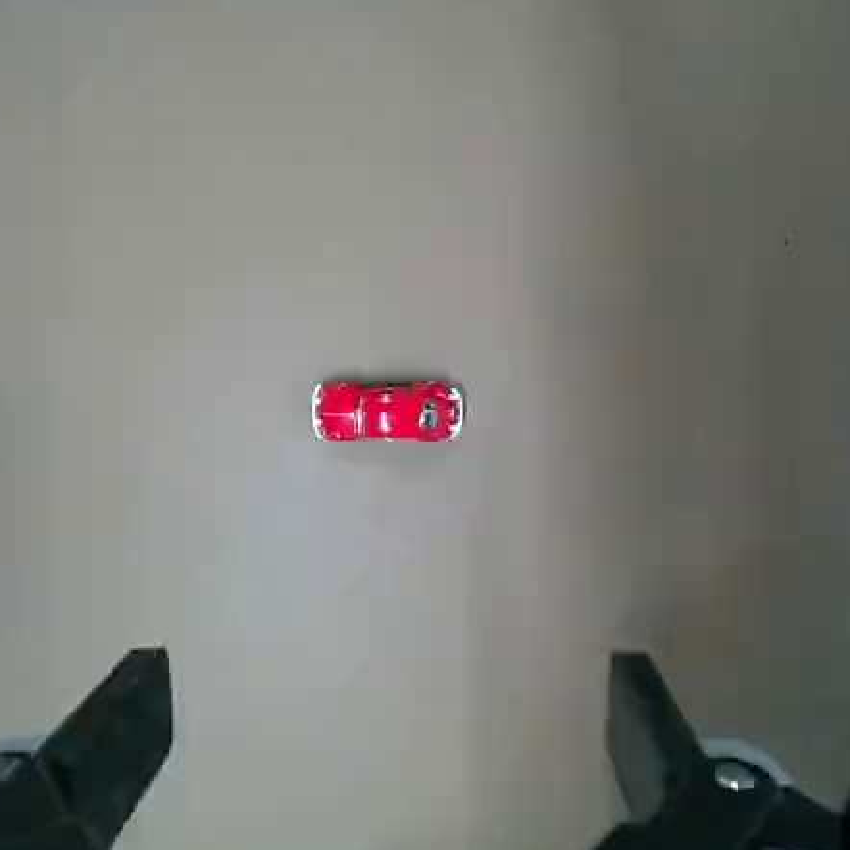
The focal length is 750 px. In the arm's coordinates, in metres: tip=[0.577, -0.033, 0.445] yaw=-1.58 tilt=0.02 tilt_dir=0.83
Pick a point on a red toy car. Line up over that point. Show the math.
Red toy car: pixel (424, 412)
Going straight down, the gripper lands at: (441, 426)
Error right in the picture: about -0.013 m
Error up in the picture: about 0.011 m
Picture right, in the arm's axes = (cos(yaw), sin(yaw)) = (cos(-1.58), sin(-1.58)) = (-0.009, -1.000)
Picture up, in the arm's axes = (-sin(yaw), cos(yaw)) = (1.000, -0.009)
Move = error right * picture right + error up * picture up = -0.013 * (-0.009, -1.000) + 0.011 * (1.000, -0.009) = (0.011, 0.013) m
Target = tip + move = (0.577, -0.033) + (0.011, 0.013) = (0.588, -0.020) m
Distance to move = sqrt(0.011^2 + 0.013^2) = 0.017 m
Lined up to begin with (within 0.02 m)? 0.017 < 0.02, so yes
